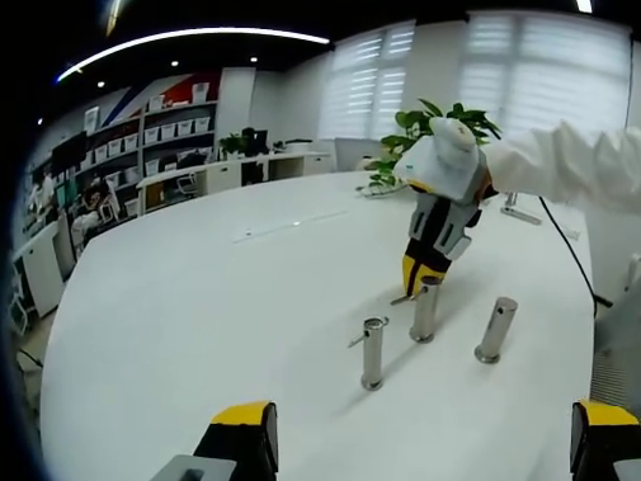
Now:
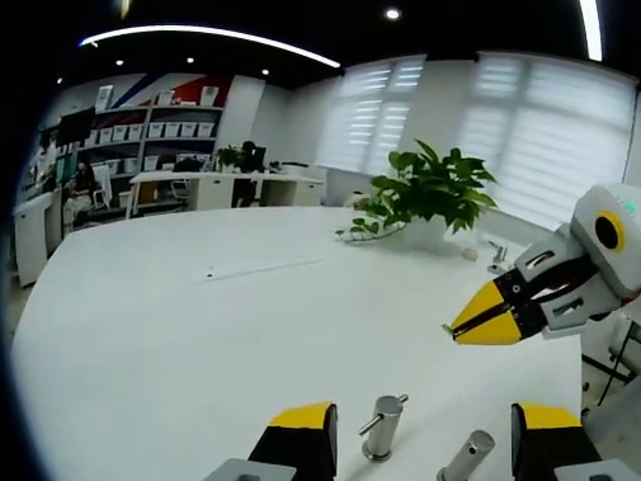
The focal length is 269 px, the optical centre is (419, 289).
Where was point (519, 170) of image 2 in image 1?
[522, 121]
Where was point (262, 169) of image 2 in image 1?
[266, 151]
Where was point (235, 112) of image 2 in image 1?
[229, 102]
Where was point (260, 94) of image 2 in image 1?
[252, 81]
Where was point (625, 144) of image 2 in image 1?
[624, 90]
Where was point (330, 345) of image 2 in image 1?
[370, 268]
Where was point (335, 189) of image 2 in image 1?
[343, 157]
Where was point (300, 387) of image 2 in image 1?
[349, 298]
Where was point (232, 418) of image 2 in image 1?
[293, 325]
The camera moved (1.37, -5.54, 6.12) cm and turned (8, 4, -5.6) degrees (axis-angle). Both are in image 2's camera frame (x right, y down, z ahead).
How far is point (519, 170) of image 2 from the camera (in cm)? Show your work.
Same point in image 1: (522, 121)
Lens distortion: too large to triangulate
Depth by eye: about 210.8 cm
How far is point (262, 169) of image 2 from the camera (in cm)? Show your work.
Same point in image 1: (266, 151)
Lens distortion: too large to triangulate
Depth by eye: about 280.5 cm
